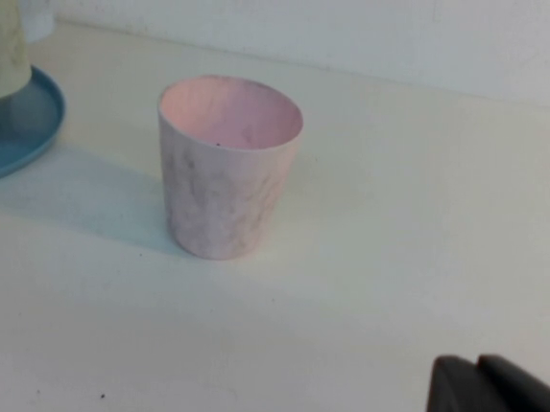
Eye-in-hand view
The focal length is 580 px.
Input: Let's figure out how wide the cup is. Round it.
Output: Probably around 0.07m.
Input: How long do you think the cup is? Round it.
Output: 0.10m, roughly.
